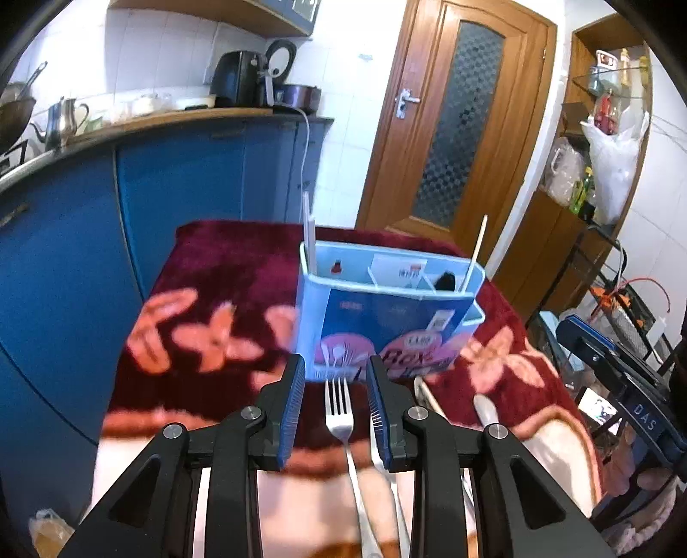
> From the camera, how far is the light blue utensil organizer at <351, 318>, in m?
0.196
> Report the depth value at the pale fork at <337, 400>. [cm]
23.2
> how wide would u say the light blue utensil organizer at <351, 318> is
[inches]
4.4
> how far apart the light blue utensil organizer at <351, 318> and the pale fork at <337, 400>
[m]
0.088
